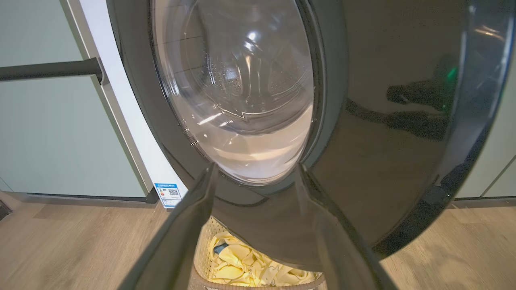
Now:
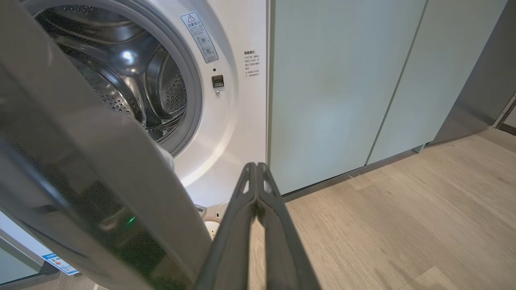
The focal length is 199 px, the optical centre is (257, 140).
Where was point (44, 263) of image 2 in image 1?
[151, 191]
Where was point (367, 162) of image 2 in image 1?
[483, 195]
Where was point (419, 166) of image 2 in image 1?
out of view
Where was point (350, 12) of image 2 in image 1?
out of view
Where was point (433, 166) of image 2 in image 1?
out of view
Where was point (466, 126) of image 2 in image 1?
out of view
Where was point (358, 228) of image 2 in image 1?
[457, 265]
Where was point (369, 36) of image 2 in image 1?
out of view
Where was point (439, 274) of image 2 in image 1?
out of view
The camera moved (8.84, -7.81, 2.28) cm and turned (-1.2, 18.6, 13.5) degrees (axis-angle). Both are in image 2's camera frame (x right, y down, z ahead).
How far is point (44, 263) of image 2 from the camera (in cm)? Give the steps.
Match in image 1: (151, 191)
Lens distortion: too large to triangulate
Estimated depth ≈ 48.9 cm
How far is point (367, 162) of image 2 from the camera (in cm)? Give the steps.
Match in image 1: (483, 195)
Lens distortion: too large to triangulate
Estimated depth ≈ 75.9 cm
